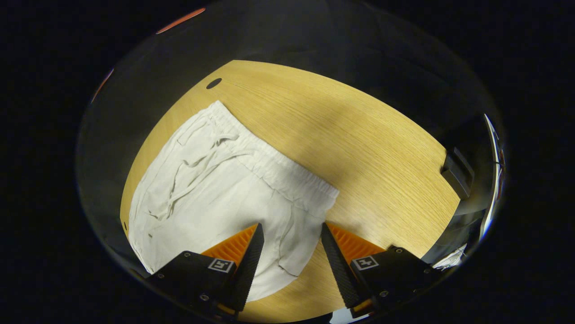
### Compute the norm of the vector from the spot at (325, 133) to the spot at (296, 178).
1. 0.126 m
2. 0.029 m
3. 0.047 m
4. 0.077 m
4.

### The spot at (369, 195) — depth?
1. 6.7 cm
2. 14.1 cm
2.

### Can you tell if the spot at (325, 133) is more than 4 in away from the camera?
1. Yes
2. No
1.

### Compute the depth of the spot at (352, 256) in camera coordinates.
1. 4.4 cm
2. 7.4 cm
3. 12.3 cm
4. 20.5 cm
2.

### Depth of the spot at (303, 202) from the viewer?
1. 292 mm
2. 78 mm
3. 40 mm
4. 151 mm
4.

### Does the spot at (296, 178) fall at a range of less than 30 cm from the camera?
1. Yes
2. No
1.

